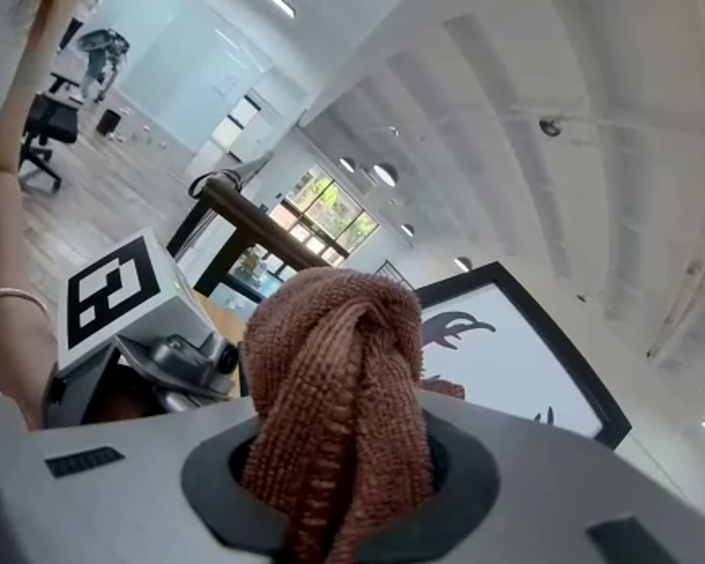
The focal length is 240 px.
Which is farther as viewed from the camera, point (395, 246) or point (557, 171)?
point (395, 246)

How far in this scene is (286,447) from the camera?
0.06 meters

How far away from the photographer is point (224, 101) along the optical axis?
3.69 m

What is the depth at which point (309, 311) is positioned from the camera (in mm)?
76

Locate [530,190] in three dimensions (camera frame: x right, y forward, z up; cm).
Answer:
(301.4, 344.2, 147.9)

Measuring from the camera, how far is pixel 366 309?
78mm

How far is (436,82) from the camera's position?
9.804ft

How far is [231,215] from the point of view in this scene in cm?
63.5

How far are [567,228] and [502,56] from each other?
293.4cm

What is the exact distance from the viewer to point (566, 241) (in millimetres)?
3590

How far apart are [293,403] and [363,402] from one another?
0.067 ft

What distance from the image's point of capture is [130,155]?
2075mm

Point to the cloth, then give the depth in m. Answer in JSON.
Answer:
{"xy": [332, 377], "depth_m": 0.068}

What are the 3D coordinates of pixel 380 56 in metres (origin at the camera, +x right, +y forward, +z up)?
(0.221, 1.393, 1.675)

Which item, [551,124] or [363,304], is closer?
[363,304]

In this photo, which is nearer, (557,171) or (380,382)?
(380,382)

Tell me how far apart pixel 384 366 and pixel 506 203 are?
550.0 centimetres

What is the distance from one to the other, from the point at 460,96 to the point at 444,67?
20.06 inches
